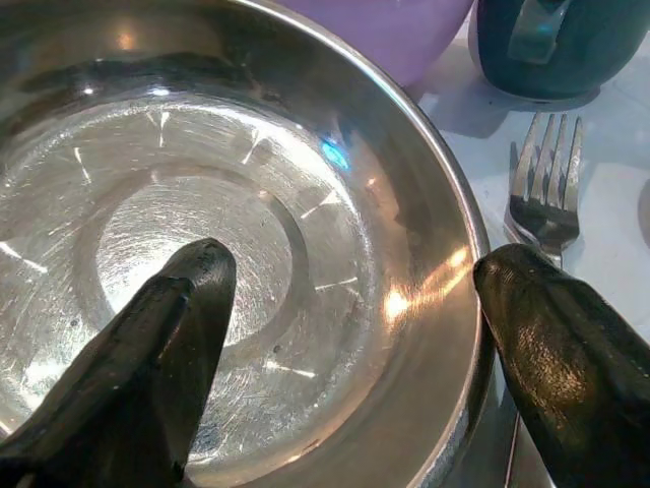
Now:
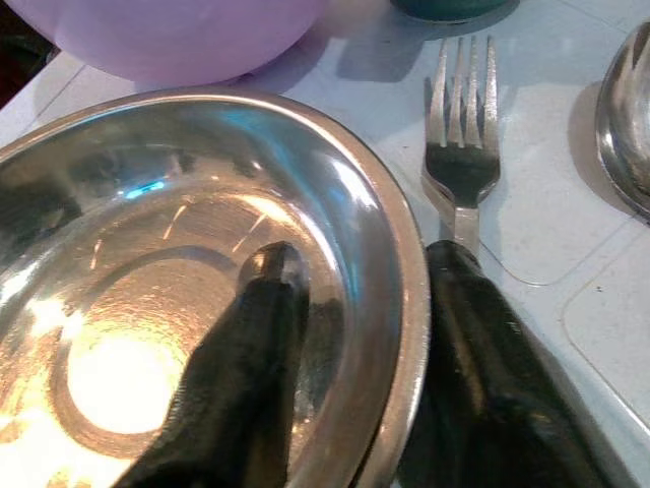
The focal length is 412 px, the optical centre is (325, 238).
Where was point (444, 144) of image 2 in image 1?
[526, 199]
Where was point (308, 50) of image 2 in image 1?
hidden
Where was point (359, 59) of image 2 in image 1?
[450, 115]
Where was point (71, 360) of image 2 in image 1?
hidden
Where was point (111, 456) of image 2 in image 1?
hidden
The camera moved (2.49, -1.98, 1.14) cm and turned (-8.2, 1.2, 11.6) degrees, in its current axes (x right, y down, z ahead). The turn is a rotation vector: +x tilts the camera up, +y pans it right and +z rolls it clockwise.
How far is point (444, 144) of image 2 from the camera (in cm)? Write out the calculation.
Same point in image 1: (526, 199)
Lens distortion: small
Corrected for the turn = (526, 199) rotated by (8.2, -1.2, -11.6) degrees = (503, 99)
Parallax in x = 503 - 444 = 59 px
Pixels from centre = 503 - 325 = 178 px
Depth = (focal length * move right - pixels from centre * move ahead) / parallax = (412 * 2.49 - 178 * 1.14) / 59 = (1025.88 - 202.92) / 59 = 822.96 / 59 = 13.9 cm
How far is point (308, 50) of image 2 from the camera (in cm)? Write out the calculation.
Same point in image 1: hidden, so can't triangulate
Depth ≈ 18.0 cm
